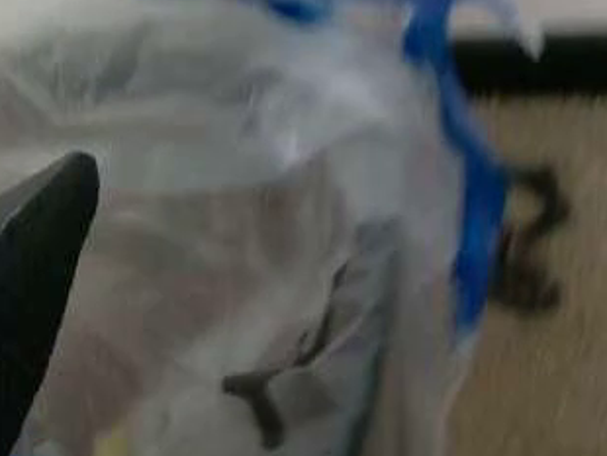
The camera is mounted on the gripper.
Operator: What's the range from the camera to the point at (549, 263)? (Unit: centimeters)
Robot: 44.3
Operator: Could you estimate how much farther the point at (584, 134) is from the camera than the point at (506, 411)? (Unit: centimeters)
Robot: 8.5
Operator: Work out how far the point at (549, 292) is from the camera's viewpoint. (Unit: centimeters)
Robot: 43.2
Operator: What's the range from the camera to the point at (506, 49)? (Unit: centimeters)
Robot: 51.9
